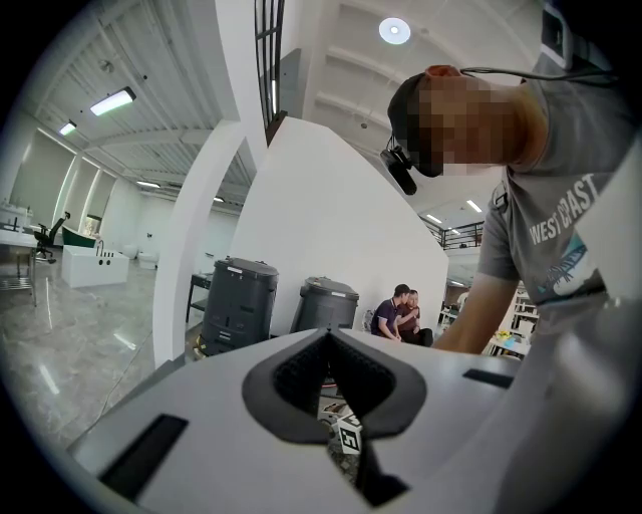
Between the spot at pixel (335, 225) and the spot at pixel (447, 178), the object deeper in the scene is the spot at pixel (447, 178).
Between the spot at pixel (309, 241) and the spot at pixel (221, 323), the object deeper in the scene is the spot at pixel (309, 241).
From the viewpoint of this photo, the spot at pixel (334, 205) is 2.18 meters away.
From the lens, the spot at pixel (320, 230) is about 2.13 meters away.
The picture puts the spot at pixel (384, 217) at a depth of 2.36 meters.
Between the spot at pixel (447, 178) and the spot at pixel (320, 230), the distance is 6.31 meters.
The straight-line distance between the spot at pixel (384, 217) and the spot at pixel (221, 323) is 2.58 meters.
